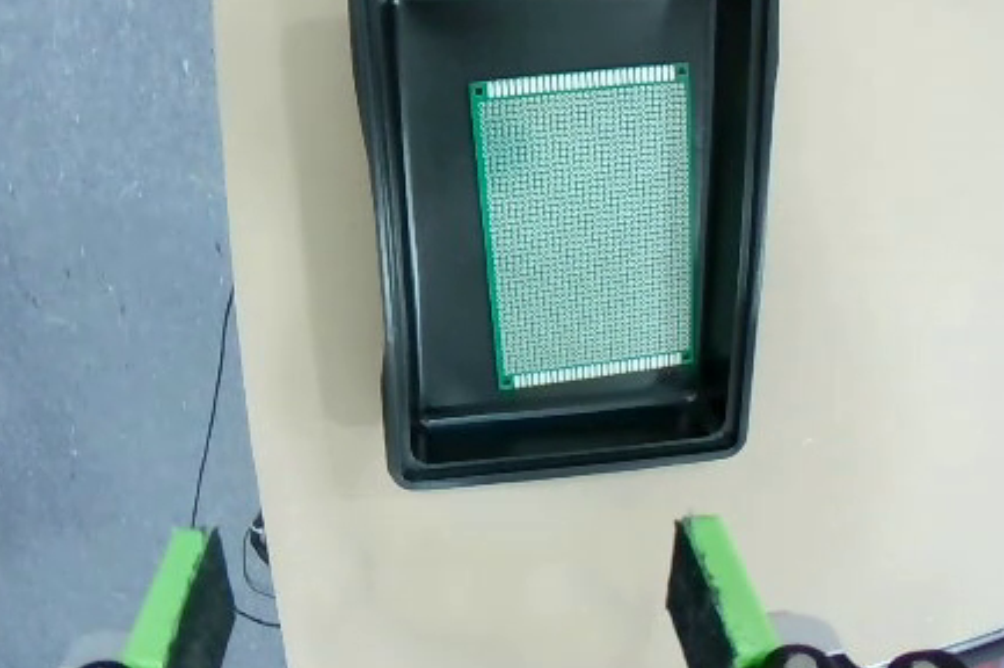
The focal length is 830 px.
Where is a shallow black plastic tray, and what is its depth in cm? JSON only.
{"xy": [446, 17], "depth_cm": 27.2}
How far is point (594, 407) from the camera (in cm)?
33.0
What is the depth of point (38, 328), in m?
1.212
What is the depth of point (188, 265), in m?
1.197
